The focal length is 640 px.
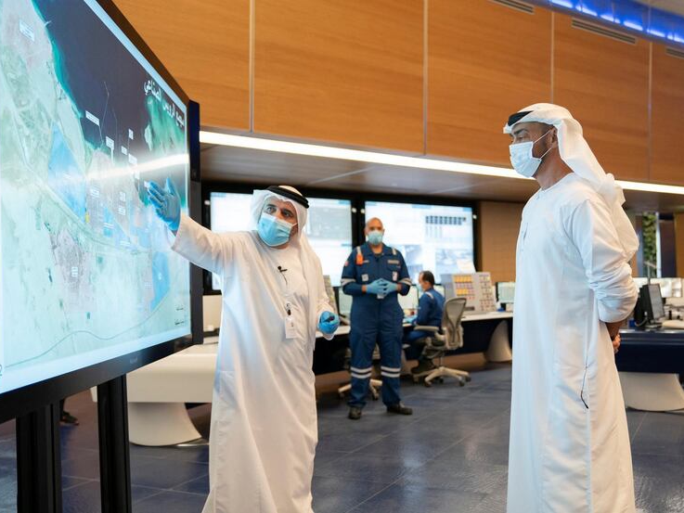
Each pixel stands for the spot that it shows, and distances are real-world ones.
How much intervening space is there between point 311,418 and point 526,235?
122 centimetres

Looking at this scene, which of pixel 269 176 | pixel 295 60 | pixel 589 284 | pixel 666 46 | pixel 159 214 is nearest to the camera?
pixel 159 214

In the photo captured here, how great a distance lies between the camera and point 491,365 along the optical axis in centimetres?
823

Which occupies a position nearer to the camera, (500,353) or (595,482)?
(595,482)

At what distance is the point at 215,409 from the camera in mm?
2598

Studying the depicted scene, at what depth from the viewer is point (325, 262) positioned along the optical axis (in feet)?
24.4

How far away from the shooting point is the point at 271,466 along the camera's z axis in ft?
8.68

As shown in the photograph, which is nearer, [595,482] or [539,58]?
[595,482]

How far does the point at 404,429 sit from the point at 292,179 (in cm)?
297

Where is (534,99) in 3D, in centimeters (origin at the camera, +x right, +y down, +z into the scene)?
(195, -159, 646)

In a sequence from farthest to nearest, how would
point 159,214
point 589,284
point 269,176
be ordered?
point 269,176 → point 589,284 → point 159,214

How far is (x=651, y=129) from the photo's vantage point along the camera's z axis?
7.49 metres

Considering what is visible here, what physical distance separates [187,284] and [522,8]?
537 centimetres

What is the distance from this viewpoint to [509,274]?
29.7 ft

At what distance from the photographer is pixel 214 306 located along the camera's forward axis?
5.56 metres

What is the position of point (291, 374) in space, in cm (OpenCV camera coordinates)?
(-21, 50, 272)

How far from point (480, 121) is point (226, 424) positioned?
4.36 meters

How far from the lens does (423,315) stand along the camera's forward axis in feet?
22.8

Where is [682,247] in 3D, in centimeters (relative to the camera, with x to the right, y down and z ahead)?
(548, -15, 1023)

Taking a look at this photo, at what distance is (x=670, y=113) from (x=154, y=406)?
268 inches

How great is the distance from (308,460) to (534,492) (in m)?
0.99

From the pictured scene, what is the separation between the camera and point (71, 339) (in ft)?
3.95
